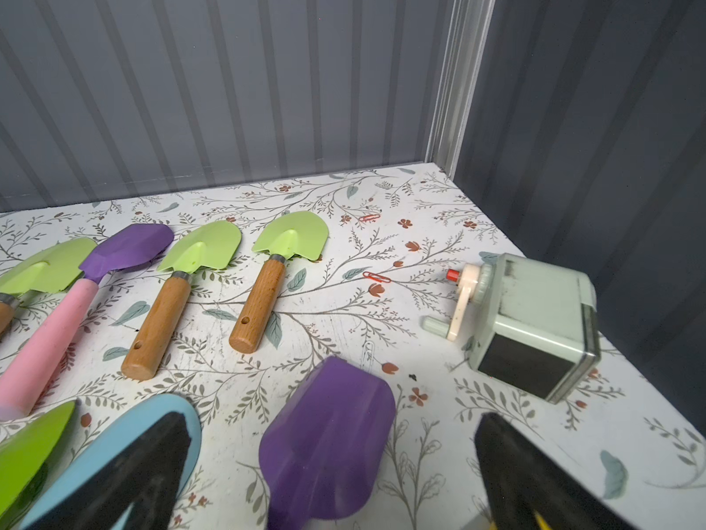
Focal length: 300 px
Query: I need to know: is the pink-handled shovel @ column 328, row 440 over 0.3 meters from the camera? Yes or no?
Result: no
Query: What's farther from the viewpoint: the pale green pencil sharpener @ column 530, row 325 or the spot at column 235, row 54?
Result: The spot at column 235, row 54 sits farther back.
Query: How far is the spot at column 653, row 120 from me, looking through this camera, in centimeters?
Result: About 23.7 centimeters from the camera.
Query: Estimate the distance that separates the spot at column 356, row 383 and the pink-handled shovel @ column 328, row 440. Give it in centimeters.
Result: That's roughly 4.3 centimeters.
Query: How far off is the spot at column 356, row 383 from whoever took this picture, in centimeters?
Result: About 20.3 centimeters.
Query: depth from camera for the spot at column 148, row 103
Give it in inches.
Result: Around 14.0 inches.
